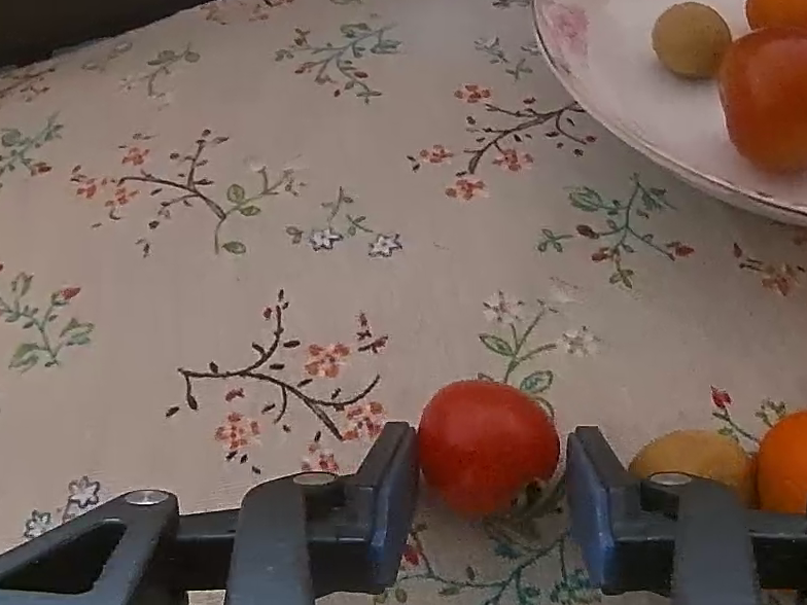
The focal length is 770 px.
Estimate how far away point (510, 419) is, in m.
0.147
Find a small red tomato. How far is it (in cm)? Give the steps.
Pixel: (485, 438)
Edge pixels: (444, 386), (517, 492)
Span in pixels = √((517 - 444)² + (492 - 386)²) = 129 px
Physical span ≈ 2.6 cm
Distance from the camera = focal length · physical span / span in pixels = 770 · 2.6 / 129 = 15.5 cm
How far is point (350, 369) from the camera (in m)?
0.190
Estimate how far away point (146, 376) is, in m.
0.189
